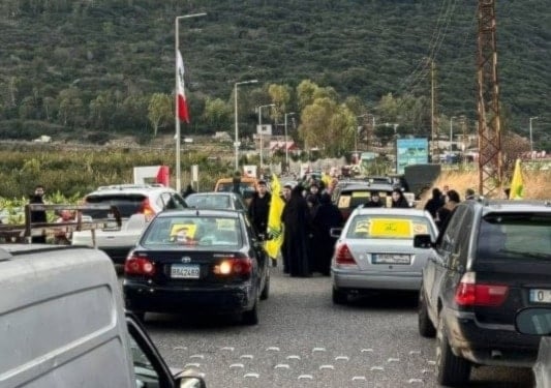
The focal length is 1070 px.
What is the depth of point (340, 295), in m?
15.352
